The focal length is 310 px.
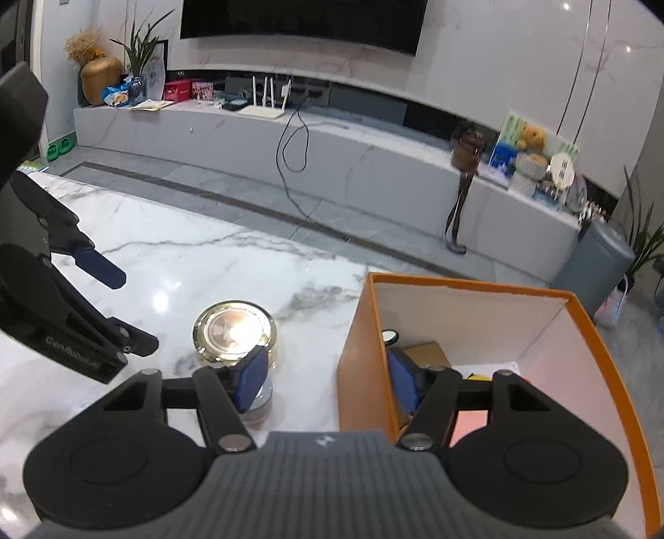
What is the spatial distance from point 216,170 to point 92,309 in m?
1.495

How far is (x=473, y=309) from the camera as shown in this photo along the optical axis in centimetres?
23.1

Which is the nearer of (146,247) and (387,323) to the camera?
(387,323)

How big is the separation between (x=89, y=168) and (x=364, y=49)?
171.4 cm

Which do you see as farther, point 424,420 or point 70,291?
point 70,291

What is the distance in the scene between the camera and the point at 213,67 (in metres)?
1.352

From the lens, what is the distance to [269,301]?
0.326m

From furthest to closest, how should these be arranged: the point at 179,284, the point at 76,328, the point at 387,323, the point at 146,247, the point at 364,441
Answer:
1. the point at 146,247
2. the point at 179,284
3. the point at 387,323
4. the point at 76,328
5. the point at 364,441

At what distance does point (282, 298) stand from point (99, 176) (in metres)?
1.720

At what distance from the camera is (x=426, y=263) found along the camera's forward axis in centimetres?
111.8

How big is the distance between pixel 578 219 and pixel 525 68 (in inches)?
27.78

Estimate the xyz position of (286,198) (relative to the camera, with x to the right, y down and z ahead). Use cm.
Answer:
(-17.9, -34.4, 131.2)

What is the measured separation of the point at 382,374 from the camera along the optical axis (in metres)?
0.148

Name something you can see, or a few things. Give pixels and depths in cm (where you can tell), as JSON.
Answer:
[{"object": "long white TV bench", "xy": [332, 141], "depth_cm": 117.0}, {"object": "gold jar", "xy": [234, 333], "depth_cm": 25.5}, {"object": "grey jar", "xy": [259, 404]}]

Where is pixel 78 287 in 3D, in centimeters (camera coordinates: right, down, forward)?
(-30.2, 1.1, 28.8)

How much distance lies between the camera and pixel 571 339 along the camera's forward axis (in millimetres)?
221

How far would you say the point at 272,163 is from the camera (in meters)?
1.316

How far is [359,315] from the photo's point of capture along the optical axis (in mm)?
210
